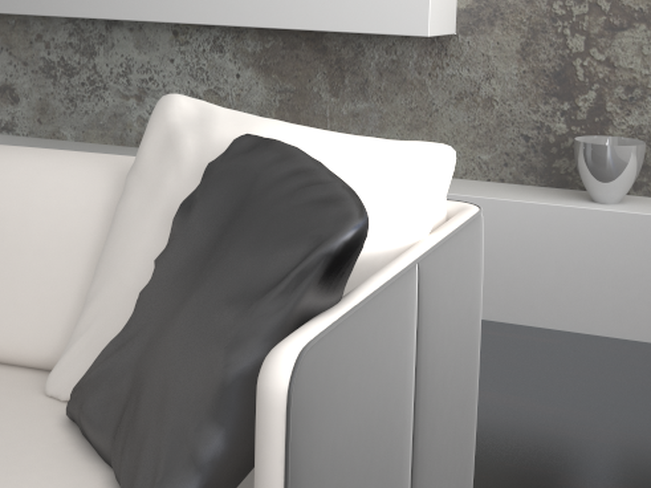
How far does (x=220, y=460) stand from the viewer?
4.52ft

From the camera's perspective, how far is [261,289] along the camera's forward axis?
1413 millimetres

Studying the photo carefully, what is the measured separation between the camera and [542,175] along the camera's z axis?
3.78 meters

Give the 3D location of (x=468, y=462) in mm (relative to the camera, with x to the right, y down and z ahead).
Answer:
(247, 373, 2046)

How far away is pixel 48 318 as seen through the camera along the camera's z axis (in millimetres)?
2012

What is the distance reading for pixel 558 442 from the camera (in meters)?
2.73

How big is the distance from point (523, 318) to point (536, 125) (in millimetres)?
636

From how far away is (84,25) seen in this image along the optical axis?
4.36m

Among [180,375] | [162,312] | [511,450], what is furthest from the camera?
[511,450]

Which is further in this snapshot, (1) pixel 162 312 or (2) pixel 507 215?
(2) pixel 507 215

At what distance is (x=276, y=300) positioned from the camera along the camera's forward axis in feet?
4.49

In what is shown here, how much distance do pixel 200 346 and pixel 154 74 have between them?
296 centimetres

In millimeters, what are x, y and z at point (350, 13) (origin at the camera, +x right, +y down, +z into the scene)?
(78, -725, 3637)

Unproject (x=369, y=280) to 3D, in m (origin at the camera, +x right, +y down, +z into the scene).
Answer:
(0.06, 0.05, 1.52)

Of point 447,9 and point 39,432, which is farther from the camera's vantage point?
point 447,9

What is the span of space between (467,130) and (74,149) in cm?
145

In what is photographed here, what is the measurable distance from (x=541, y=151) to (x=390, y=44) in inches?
24.7

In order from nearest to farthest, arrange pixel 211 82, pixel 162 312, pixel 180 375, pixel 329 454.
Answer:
pixel 329 454 < pixel 180 375 < pixel 162 312 < pixel 211 82

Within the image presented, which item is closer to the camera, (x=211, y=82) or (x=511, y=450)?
(x=511, y=450)

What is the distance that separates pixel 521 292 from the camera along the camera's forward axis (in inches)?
142

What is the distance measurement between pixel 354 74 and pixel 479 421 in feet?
5.02

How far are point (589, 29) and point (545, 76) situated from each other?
206mm

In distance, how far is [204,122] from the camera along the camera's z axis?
6.27 feet
